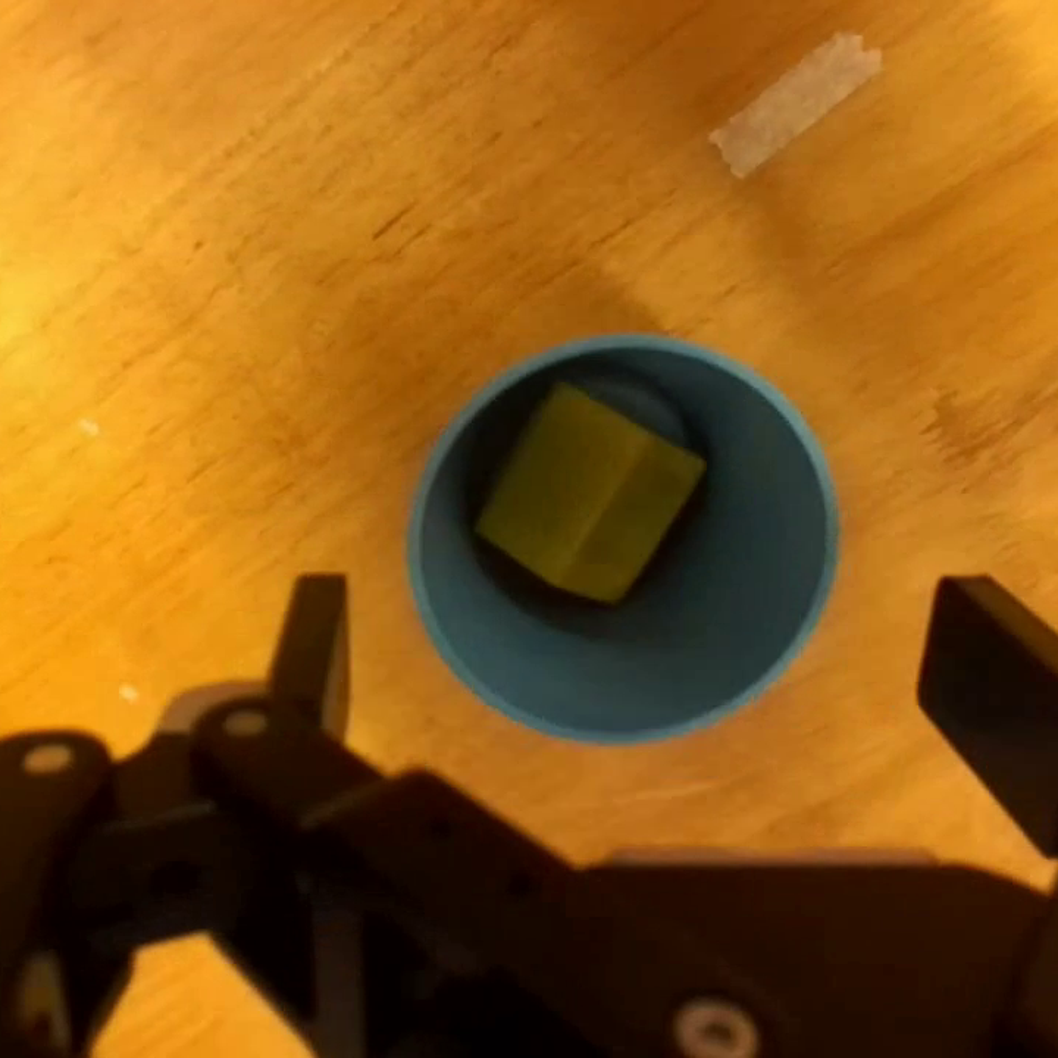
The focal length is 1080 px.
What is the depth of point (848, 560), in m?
0.27
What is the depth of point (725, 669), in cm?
20.7
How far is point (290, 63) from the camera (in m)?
0.26
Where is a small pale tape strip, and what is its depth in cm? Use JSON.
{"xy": [797, 102], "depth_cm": 25.4}
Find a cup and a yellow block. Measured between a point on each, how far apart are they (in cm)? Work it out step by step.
Cup: pixel (750, 575), depth: about 22.2 cm
Yellow block: pixel (589, 492), depth: about 24.1 cm
Difference in the image plane: about 3.5 cm
Depth difference = 24.1 - 22.2 = 1.9 cm
Straight-line distance = sqrt(difference in the image plane^2 + depth difference^2) = sqrt(3.5^2 + 1.9^2) = 4.0 cm
